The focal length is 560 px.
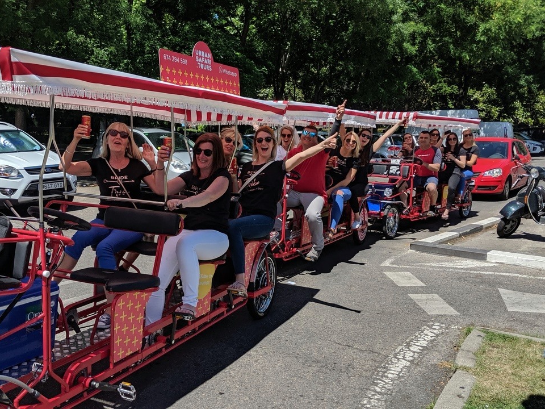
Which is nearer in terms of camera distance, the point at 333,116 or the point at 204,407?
the point at 204,407

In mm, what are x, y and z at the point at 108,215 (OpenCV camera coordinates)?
(-1352, 86, 4538)

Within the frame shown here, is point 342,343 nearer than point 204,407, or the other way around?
point 204,407

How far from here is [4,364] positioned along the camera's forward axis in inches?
138

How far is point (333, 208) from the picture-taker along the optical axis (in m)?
8.67

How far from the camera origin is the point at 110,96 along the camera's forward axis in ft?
12.3

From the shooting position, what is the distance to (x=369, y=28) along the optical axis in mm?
20868

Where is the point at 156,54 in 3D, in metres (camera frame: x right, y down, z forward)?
(-3.47, -4.51, 16.65)

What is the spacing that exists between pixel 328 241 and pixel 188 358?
13.7 ft

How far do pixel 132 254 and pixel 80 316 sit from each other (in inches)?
42.8

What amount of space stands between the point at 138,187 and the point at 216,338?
1.69 m

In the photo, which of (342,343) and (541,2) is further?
(541,2)

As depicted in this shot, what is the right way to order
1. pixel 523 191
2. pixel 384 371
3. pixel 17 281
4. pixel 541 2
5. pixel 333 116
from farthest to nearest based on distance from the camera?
1. pixel 541 2
2. pixel 523 191
3. pixel 333 116
4. pixel 384 371
5. pixel 17 281

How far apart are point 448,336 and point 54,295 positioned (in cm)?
387

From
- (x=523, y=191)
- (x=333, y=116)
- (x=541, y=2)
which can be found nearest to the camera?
(x=333, y=116)

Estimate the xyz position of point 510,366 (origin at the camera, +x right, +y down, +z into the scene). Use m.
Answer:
(2.02, 1.38, 4.89)

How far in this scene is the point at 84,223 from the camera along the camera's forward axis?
3819 millimetres

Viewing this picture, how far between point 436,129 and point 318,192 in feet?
15.3

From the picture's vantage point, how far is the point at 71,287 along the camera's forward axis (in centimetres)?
686

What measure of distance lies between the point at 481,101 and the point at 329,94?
11.0 metres

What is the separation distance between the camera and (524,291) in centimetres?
734

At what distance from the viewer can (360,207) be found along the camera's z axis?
9501 millimetres

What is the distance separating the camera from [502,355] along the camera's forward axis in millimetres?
5116
